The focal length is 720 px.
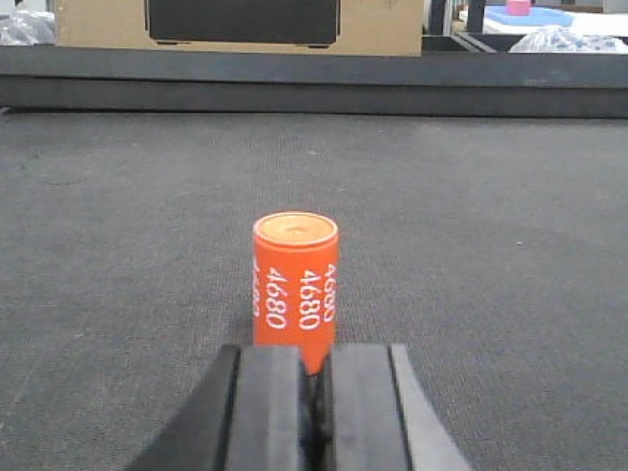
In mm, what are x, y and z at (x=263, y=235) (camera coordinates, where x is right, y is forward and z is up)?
(-26, 377, 0)

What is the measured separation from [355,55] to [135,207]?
0.396 m

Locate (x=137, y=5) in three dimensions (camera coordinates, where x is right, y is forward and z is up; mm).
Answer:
(-215, 866, 280)

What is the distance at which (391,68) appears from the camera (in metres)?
0.899

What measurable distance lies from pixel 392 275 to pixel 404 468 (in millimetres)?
434

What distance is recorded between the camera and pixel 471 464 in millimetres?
342

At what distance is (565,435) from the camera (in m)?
0.360

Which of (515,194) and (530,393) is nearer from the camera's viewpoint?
(530,393)

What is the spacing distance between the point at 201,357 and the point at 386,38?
61.6 centimetres

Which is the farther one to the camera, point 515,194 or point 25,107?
point 25,107

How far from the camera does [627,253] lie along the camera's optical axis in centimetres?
55.7

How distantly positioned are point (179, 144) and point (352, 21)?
281 millimetres

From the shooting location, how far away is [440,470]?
0.276ft

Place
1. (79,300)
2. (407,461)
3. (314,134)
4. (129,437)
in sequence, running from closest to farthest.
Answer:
(407,461), (129,437), (79,300), (314,134)

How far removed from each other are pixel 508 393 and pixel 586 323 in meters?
0.099

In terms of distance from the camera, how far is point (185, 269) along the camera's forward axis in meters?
0.508

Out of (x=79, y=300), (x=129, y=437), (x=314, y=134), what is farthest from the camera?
(x=314, y=134)

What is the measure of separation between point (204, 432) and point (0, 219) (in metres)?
0.558

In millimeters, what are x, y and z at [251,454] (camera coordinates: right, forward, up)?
(-7, 85, -25)

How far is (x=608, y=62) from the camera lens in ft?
3.076

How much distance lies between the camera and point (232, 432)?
0.291ft

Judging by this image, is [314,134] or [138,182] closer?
[138,182]

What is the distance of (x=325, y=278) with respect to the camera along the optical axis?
14.99 inches
